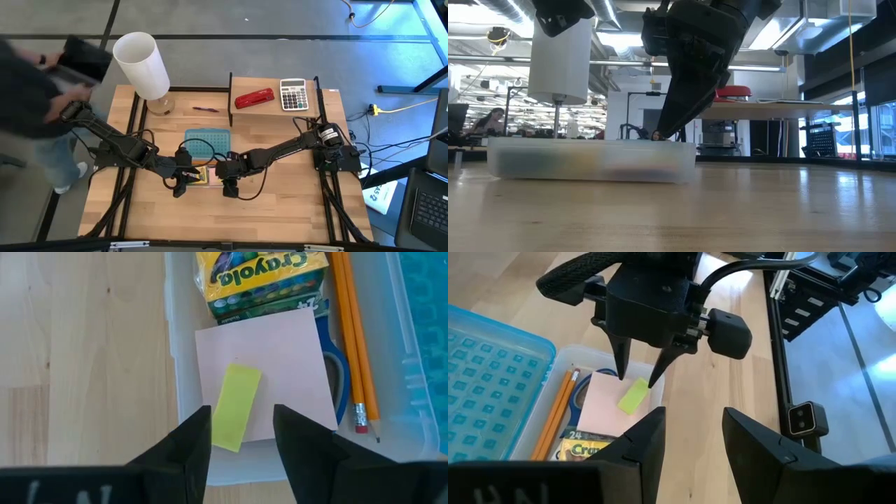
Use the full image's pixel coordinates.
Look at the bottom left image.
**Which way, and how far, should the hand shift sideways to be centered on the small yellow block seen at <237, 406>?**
left by 2 millimetres

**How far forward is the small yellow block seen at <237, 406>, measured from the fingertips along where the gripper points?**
about 21 millimetres

